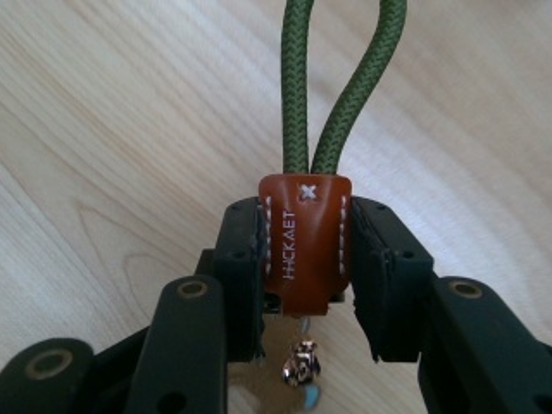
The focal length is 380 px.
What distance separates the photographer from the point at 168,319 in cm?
6.2

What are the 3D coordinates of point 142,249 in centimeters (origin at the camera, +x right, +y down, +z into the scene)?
(-5.4, 1.7, 15.2)

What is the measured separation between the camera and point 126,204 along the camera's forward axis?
0.502 feet

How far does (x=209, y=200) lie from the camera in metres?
0.153

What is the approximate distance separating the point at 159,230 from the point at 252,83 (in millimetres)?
71

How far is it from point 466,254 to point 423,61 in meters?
0.082

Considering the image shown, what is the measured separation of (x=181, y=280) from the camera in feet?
0.242

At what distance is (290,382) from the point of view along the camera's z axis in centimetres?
14.9

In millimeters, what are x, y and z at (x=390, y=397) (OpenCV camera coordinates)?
(46, 77, 150)

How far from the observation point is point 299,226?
0.308 ft

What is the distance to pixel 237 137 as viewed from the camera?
0.506 ft

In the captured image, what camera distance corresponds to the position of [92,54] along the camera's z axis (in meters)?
0.155

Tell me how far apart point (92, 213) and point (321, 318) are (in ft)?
0.337

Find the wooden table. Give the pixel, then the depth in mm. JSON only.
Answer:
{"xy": [38, 130], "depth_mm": 154}

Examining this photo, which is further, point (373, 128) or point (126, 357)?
point (373, 128)

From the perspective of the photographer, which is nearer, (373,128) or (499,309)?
(499,309)

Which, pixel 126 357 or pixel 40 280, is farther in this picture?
pixel 40 280
